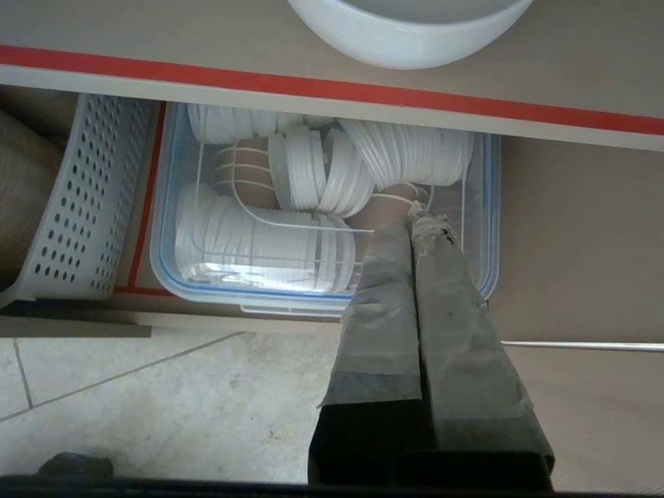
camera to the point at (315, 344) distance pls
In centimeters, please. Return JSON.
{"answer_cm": 68.4}
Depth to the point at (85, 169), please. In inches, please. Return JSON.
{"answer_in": 18.3}
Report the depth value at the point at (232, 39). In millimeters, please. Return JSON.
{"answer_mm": 213}
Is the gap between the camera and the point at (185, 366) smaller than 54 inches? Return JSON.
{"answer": true}
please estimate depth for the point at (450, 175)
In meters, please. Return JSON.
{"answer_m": 0.463}
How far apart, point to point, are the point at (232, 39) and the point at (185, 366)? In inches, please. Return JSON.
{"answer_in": 22.0}
